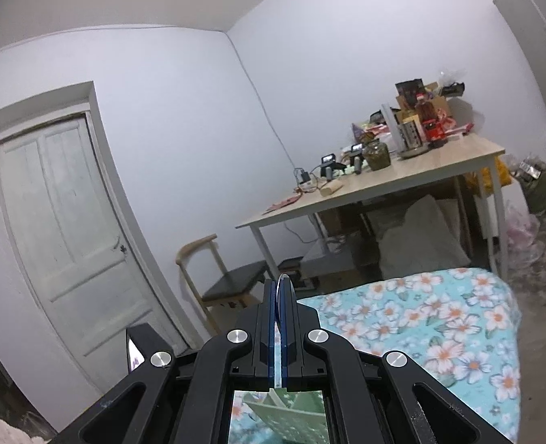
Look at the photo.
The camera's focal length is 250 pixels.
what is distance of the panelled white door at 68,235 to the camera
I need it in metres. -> Roughly 1.208 m.
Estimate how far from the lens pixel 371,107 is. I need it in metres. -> About 1.809 m from the camera.
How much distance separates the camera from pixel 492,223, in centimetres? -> The camera is 106.0 cm from pixel 492,223.
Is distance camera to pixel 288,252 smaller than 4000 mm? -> yes
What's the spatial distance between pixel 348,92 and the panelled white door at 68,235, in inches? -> Around 94.6 in, point to point.
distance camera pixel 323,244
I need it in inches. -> Around 56.5 in.
